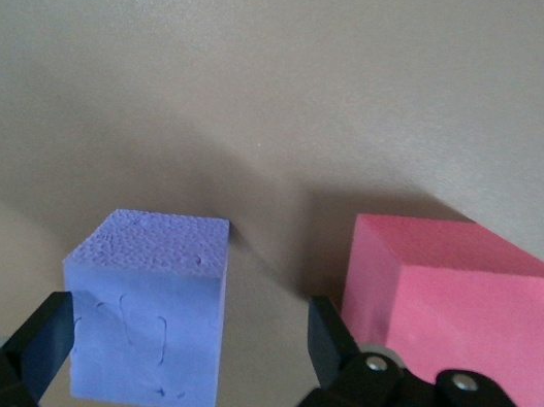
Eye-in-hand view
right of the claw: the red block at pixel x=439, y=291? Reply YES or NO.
YES
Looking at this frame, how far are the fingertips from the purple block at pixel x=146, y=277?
Roughly 3 centimetres
